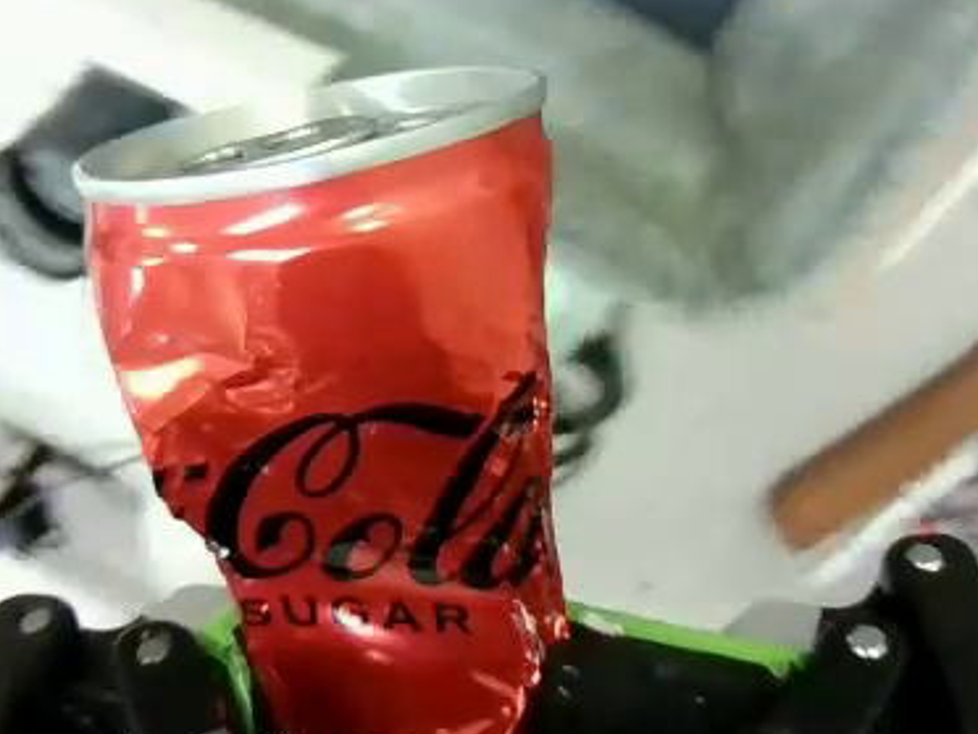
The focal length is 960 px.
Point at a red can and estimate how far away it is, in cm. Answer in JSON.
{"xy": [319, 259], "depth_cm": 9.4}
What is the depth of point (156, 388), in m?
0.103
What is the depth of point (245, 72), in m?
0.237
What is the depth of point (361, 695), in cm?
11.0
